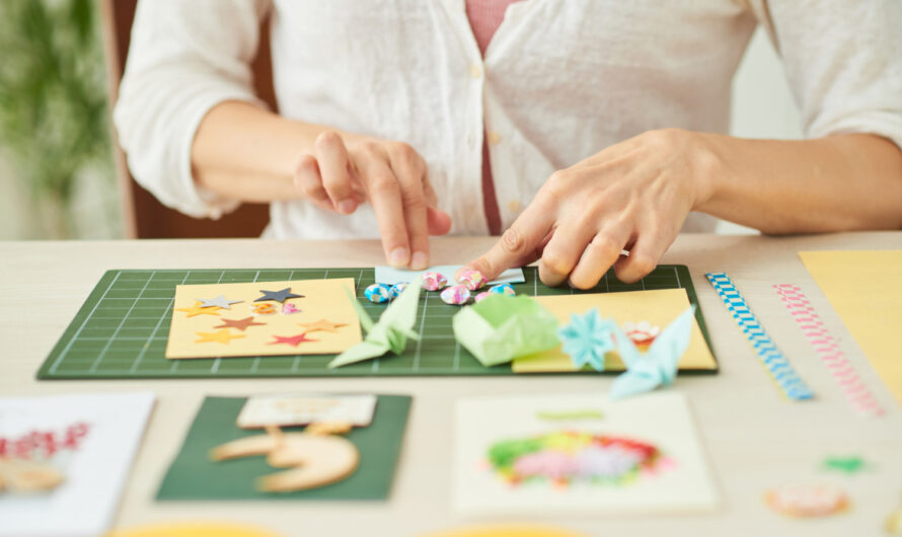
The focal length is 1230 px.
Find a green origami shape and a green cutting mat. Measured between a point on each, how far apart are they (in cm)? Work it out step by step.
Green origami shape: at (505, 328), depth ≈ 81.2 cm
Green cutting mat: at (149, 310), depth ≈ 91.7 cm
Offset in the image plane ≈ 26.0 cm
Depth offset = 91.7 − 81.2 = 10.5 cm
Straight-line distance = √(offset in the image plane² + depth offset²) = √(26.0² + 10.5²) = 28.0 cm
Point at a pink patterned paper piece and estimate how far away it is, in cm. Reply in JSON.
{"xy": [828, 350], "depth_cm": 83.2}
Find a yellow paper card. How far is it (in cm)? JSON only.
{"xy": [621, 313], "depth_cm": 88.8}
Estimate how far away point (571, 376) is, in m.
0.806
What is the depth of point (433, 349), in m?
0.848
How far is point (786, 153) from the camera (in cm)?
104.6
